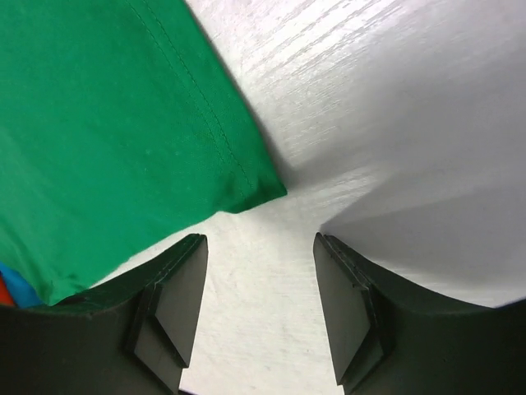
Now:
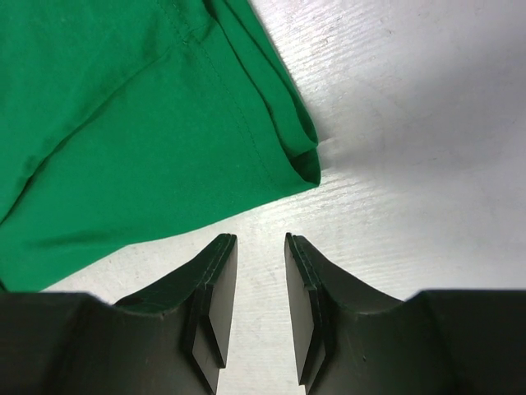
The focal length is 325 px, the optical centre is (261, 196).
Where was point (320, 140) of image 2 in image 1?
moved
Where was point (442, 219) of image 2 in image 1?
[429, 100]
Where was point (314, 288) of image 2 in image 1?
on the gripper
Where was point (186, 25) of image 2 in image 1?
out of view
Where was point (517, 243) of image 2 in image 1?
out of view
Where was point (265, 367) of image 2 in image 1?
[255, 332]
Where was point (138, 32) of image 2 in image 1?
out of view
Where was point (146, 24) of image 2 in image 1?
out of view
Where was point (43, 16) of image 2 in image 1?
out of view
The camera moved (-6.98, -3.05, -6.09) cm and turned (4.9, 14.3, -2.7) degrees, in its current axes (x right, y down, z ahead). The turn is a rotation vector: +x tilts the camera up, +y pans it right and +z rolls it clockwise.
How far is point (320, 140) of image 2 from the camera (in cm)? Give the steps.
Match in image 1: it moved, so can't triangulate
Depth by eye ≈ 17.4 cm
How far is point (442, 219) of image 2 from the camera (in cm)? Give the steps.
Match in image 1: (429, 100)
Lens distortion: small
Without the rotation = (429, 100) rotated by (-4.9, -14.3, 2.7) degrees = (337, 142)
Disparity in x = 337 - 442 = -105 px
Pixels from centre = 337 - 261 = 76 px
Depth = (focal length · move right - pixels from centre · move ahead) / disparity = (325 · (-6.98) - 76 · (-6.09)) / (-105) = (-2268.5 - (-462.84)) / (-105) = -1805.66 / (-105) = 17.2 cm
